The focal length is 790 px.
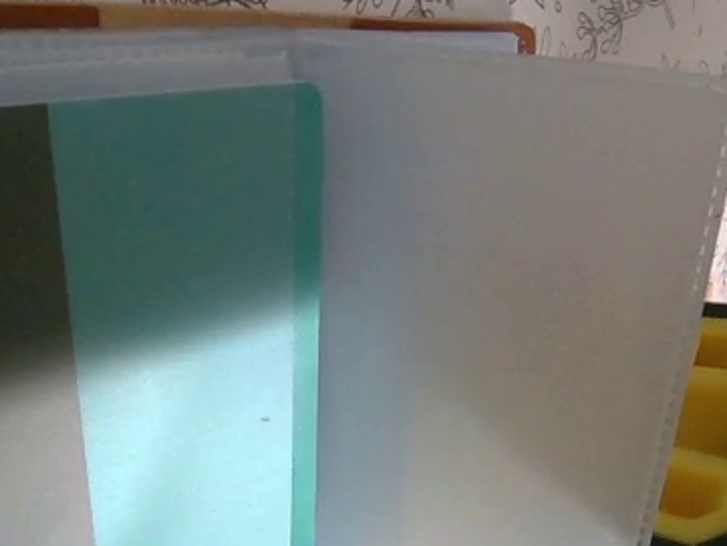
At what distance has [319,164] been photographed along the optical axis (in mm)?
111

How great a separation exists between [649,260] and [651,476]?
0.098 ft

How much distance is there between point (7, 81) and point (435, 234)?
5.6cm

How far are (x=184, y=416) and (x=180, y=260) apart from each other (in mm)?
22

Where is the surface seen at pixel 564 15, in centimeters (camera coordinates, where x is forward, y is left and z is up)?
(18.4, -4.6, 5.9)

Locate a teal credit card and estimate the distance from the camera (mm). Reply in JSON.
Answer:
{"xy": [152, 407], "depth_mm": 100}

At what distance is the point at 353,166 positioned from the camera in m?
0.111

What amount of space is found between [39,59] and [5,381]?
36 mm

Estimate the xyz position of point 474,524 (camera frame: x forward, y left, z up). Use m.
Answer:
(0.118, -0.017, -0.038)

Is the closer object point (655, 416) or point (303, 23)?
point (655, 416)

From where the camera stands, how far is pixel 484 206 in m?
0.104

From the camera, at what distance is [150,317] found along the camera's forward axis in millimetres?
96

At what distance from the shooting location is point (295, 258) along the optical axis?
0.111 metres

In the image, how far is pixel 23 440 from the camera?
3.51 inches

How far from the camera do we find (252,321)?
0.354 feet

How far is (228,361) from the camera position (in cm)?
10.7

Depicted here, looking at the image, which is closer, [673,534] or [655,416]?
[655,416]

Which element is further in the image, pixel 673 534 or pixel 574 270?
pixel 673 534
